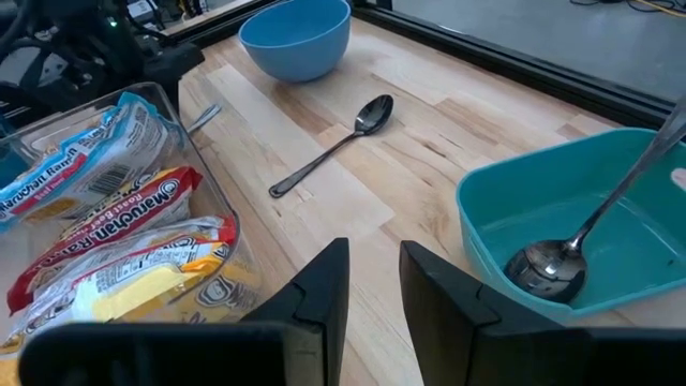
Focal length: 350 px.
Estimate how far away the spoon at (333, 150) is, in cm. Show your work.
Actual span ≈ 16.0 cm
Opposite edges: (280, 196), (392, 100)
Apparent span = sqrt((392 - 280)^2 + (196 - 100)^2) = 148 px
Distance = focal length * actual span / apparent span = 350 * 16.0 / 148 = 37.8 cm
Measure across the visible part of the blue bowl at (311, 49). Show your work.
Actual span ≈ 14.1 cm
Opposite edges: (241, 41), (347, 41)
Apparent span = 347 - 241 = 106 px
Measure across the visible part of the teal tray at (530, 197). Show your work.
Actual span ≈ 11.2 cm
Opposite edges: (560, 144), (605, 309)
Apparent span = sqrt((605 - 560)^2 + (309 - 144)^2) = 171 px
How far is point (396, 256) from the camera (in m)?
0.278
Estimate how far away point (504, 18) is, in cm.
235.2
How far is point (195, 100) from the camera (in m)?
0.503
